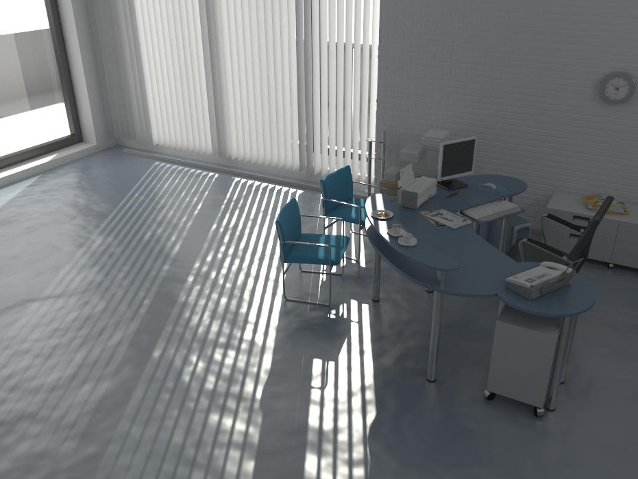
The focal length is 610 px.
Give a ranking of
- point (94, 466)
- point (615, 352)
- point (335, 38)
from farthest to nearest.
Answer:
point (335, 38) > point (615, 352) > point (94, 466)

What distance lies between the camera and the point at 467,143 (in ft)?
16.5

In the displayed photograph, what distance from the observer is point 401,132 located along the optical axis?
21.0 feet

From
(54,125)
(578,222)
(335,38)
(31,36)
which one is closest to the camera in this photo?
(578,222)

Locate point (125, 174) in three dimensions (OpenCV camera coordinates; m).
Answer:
(-2.44, -0.82, 7.74)

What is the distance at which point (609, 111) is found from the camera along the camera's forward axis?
5345 millimetres

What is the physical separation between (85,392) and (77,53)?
552cm

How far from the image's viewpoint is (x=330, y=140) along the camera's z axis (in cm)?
694

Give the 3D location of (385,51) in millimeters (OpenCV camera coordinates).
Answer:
(674, -1904, 6137)

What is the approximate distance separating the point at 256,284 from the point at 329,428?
1.83 meters

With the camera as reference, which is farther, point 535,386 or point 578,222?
point 578,222

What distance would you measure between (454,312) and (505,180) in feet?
4.40

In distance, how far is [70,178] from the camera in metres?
7.62

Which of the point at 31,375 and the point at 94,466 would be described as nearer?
the point at 94,466

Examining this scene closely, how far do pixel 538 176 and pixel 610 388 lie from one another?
97.9 inches

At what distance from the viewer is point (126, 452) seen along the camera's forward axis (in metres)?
3.55

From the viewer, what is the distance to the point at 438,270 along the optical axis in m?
3.63

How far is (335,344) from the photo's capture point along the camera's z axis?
4455 mm

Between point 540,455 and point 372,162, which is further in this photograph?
point 372,162

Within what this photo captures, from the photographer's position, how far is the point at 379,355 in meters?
4.33

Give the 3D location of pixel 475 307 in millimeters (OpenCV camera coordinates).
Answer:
(1269, 545, 4887)

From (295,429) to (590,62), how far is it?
401cm

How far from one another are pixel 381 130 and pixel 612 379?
11.4 feet
